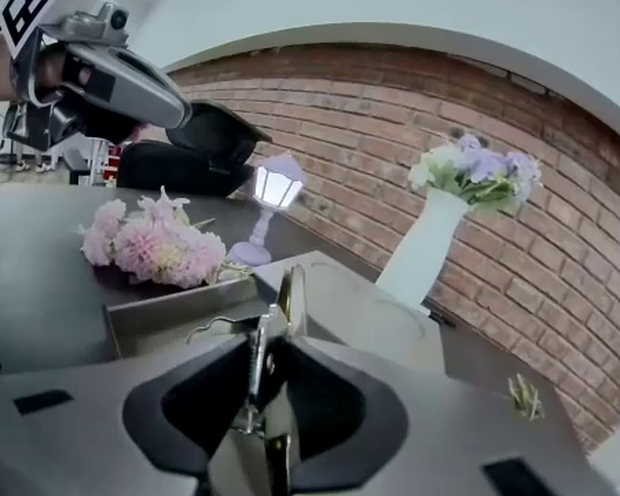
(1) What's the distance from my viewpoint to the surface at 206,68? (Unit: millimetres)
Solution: approximately 966 mm
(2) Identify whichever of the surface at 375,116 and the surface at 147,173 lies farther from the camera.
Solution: the surface at 375,116
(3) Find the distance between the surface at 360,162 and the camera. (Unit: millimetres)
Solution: approximately 631 mm
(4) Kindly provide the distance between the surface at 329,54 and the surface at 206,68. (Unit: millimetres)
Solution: approximately 932 mm
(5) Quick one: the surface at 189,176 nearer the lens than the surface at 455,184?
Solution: nope
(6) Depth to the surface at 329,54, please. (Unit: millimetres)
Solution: approximately 620 mm
